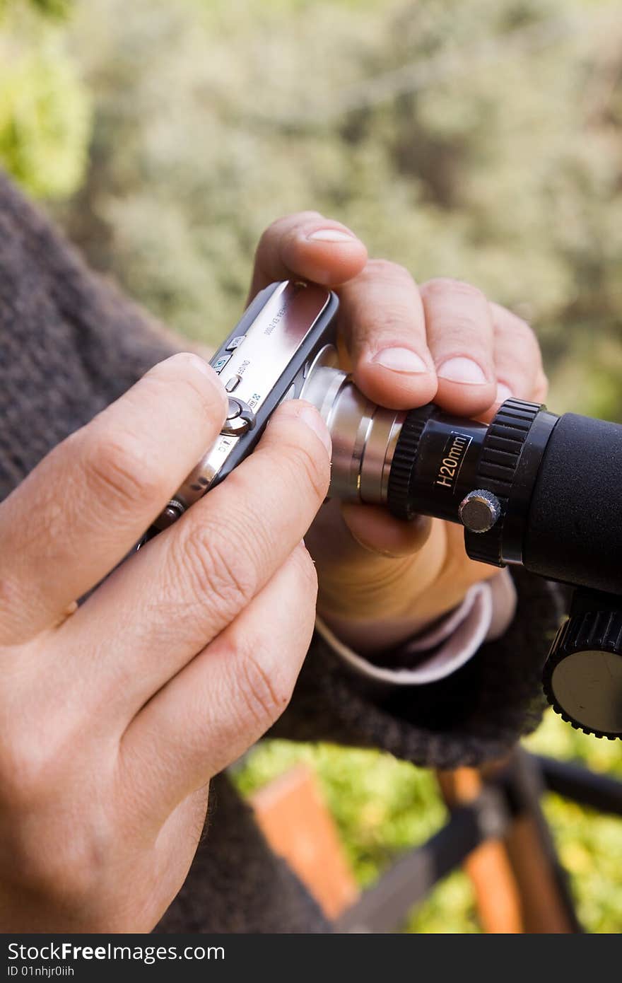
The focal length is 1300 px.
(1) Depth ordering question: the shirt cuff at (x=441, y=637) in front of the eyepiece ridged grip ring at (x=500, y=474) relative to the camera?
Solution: No
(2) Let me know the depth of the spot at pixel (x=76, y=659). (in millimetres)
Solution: 260 mm
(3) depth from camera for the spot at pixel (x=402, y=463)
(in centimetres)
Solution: 32.7 cm
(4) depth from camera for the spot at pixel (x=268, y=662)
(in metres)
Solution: 0.275 m
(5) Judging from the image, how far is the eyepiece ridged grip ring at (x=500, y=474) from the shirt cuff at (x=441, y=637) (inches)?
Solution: 4.1 in
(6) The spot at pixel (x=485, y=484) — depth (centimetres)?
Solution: 31.5 cm
